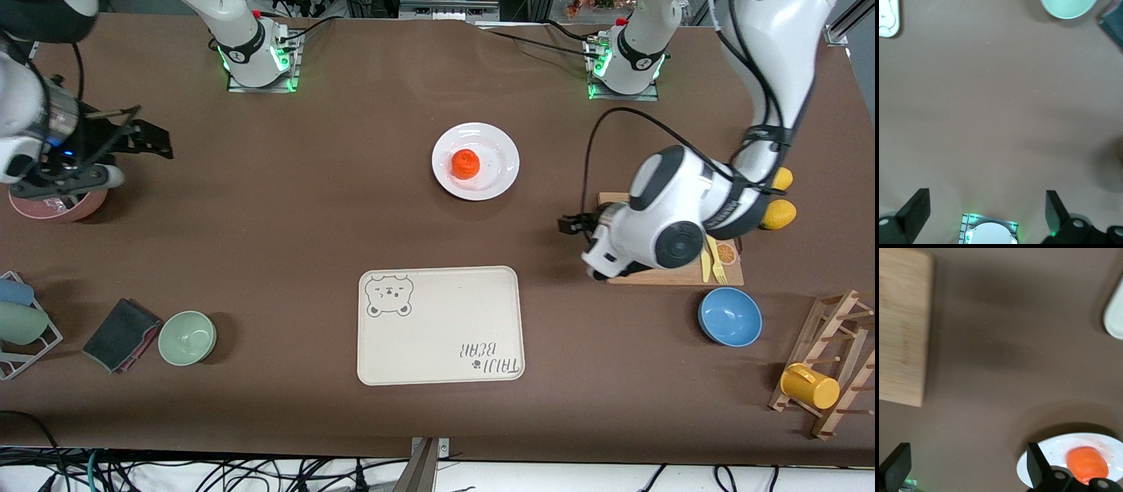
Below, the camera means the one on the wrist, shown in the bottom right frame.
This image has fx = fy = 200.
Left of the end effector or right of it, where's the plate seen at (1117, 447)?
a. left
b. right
b
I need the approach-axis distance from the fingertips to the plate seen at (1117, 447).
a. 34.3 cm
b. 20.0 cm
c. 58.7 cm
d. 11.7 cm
b
